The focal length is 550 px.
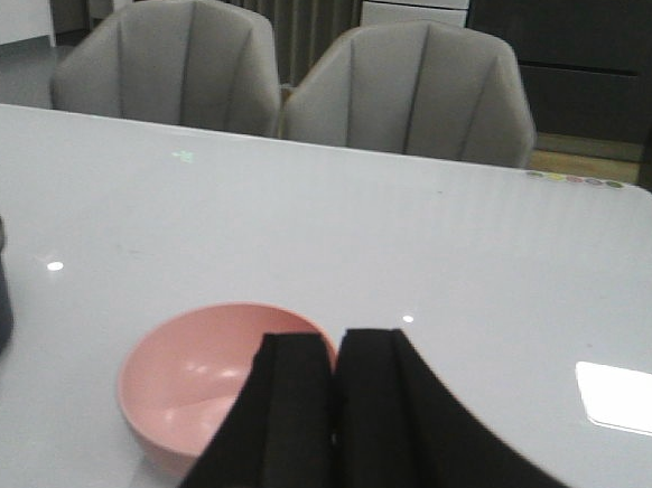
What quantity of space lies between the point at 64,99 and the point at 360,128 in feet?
2.000

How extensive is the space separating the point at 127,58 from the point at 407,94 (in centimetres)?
60.2

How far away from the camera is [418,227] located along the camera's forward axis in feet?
2.159

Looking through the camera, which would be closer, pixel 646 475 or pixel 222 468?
pixel 222 468

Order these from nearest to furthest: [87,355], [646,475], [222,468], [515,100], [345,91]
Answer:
[222,468], [646,475], [87,355], [515,100], [345,91]

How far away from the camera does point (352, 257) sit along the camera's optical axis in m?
0.587

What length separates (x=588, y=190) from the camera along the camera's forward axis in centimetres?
78.6

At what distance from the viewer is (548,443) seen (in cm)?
38.9

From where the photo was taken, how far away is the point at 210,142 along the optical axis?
0.871m

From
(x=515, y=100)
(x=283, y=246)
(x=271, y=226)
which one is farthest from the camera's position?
(x=515, y=100)

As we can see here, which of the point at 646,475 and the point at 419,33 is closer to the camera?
the point at 646,475

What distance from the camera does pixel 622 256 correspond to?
63.1 centimetres

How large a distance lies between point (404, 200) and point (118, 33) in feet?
2.626

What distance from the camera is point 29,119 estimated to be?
908 mm

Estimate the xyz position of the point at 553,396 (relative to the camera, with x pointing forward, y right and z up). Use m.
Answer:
(0.430, 0.173, -0.116)

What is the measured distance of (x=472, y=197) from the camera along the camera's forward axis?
2.446 feet

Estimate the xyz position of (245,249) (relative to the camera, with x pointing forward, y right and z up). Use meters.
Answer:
(0.588, -0.086, -0.005)

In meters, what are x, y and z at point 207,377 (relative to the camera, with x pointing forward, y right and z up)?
(0.397, -0.084, -0.095)

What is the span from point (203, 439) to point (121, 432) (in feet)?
0.187

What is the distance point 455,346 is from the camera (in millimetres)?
474

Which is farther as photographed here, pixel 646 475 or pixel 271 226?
pixel 271 226

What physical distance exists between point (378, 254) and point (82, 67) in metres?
0.856

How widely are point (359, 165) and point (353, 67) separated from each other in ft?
1.246
